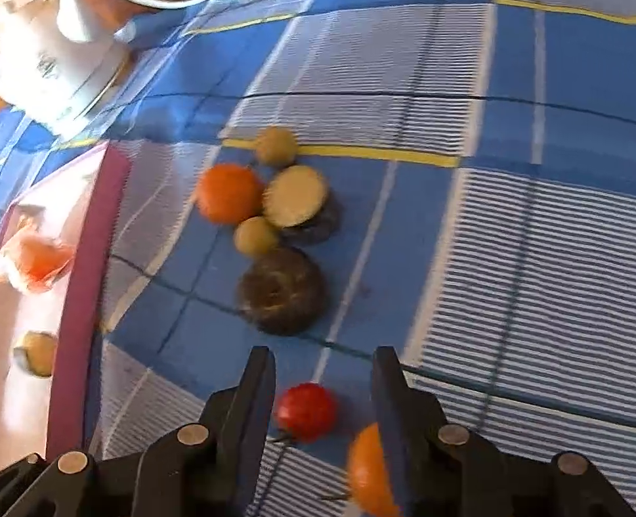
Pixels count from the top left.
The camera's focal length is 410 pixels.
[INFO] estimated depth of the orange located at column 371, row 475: 12.3 cm
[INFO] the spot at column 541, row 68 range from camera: 19.8 cm
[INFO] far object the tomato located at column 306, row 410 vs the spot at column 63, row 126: the spot at column 63, row 126
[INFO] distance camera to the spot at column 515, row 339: 15.2 cm
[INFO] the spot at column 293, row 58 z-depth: 29.1 cm
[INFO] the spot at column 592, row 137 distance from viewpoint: 17.0 cm
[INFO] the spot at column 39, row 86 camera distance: 34.9 cm
